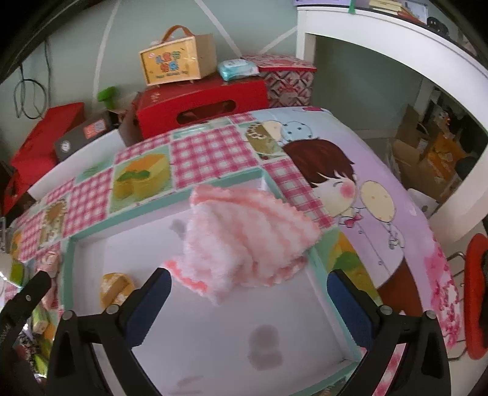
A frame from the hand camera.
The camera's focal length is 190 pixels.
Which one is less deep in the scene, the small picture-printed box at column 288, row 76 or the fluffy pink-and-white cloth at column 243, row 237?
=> the fluffy pink-and-white cloth
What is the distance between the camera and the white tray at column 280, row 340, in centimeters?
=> 14.3 cm
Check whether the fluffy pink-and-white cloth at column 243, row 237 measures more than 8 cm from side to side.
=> yes
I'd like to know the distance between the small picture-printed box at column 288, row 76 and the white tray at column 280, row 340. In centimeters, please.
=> 61.8 cm
